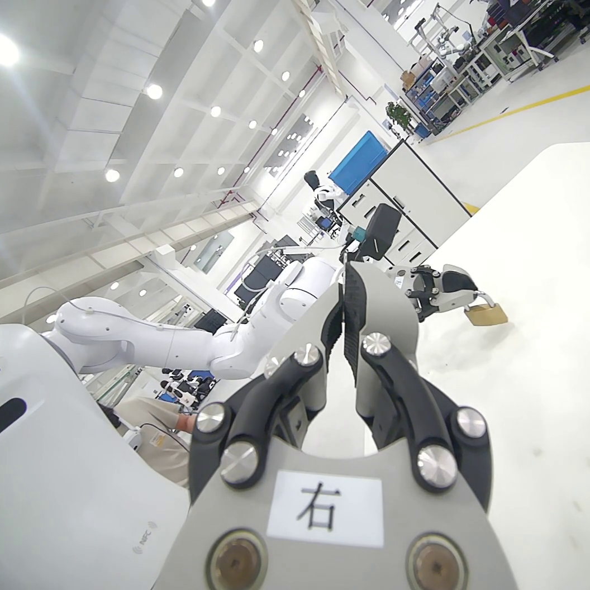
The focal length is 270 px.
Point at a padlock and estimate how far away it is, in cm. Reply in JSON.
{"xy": [479, 314], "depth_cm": 37.0}
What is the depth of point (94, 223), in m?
4.028
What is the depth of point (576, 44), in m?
2.963
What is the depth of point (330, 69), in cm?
552.7
